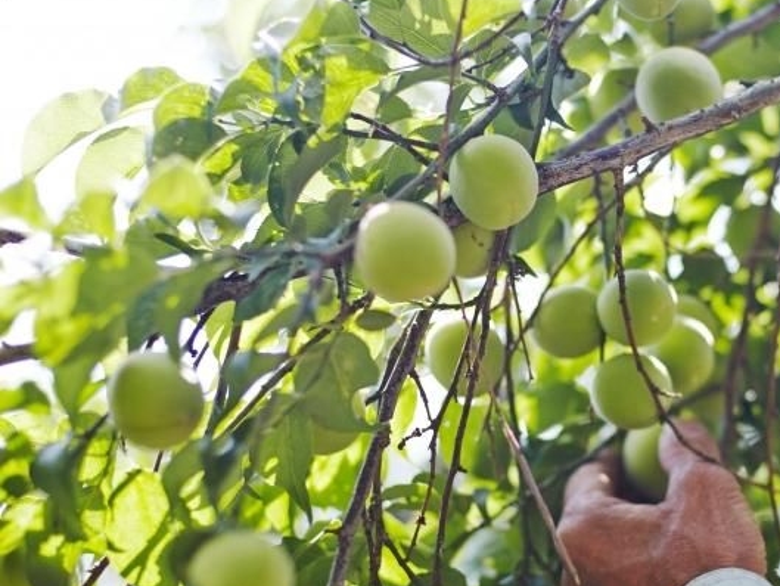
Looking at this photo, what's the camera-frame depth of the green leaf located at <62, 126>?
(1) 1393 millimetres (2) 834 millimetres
2
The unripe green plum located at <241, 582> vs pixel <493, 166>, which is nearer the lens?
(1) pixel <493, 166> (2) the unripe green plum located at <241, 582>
2
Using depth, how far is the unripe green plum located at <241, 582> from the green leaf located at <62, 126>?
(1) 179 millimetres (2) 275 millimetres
2
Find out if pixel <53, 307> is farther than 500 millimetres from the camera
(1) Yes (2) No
1
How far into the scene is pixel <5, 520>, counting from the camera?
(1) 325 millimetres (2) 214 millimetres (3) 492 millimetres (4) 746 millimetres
4
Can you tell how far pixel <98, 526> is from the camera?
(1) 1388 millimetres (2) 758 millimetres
2
